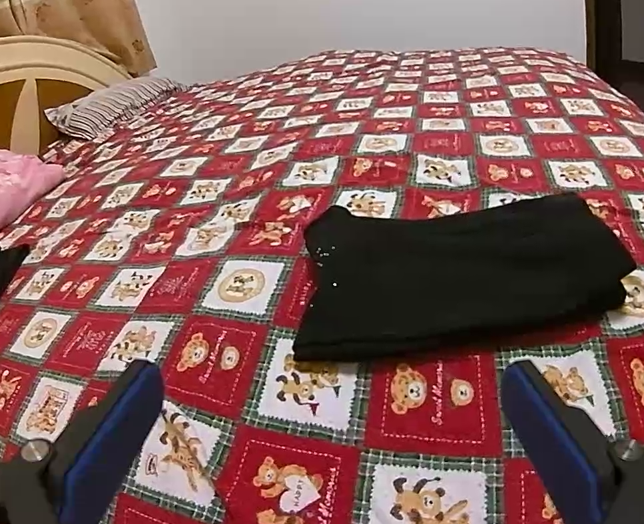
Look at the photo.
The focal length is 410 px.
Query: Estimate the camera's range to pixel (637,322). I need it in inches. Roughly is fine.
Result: 11 inches
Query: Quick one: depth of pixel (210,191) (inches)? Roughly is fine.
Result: 26 inches
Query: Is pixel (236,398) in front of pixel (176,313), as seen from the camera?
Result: yes
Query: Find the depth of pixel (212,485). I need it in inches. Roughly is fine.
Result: 10 inches
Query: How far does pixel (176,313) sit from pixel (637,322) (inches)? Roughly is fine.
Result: 17 inches
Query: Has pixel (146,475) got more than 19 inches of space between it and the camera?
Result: no
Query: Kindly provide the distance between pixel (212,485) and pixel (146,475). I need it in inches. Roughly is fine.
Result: 2 inches
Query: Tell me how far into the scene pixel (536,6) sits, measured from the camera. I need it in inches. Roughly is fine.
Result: 72 inches
